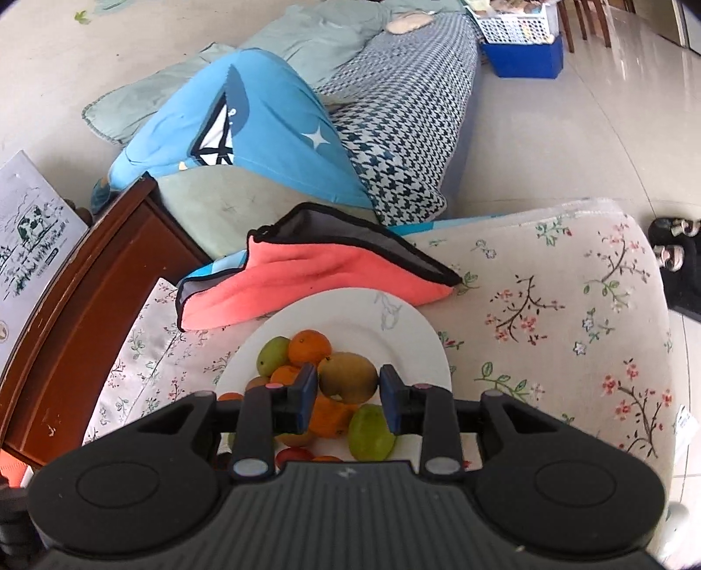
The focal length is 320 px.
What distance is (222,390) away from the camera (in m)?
0.266

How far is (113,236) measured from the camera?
0.379 metres

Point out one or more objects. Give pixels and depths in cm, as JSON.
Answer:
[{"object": "brown kiwi", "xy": [348, 376], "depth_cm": 13.1}, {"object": "plate", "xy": [394, 334], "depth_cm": 22.2}]

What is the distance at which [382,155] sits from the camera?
37.2 cm

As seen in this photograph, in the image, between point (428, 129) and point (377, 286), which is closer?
point (377, 286)

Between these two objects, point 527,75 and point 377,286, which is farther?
point 527,75

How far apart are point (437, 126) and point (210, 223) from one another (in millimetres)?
487

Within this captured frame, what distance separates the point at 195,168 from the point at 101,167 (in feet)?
1.642

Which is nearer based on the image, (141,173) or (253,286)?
(253,286)

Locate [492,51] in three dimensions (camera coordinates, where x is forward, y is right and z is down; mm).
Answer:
(1084, 684, -1132)

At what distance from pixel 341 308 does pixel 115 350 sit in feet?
1.166

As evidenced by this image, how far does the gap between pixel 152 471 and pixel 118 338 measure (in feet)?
1.464

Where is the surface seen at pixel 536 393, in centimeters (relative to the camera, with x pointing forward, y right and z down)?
(16.1, 11.1, 5.7)

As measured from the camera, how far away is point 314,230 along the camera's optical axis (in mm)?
323

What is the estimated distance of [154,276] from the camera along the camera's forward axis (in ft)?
1.449

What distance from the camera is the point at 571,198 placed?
0.619m

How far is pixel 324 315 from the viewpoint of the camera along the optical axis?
0.269m

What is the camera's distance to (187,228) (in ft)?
1.584
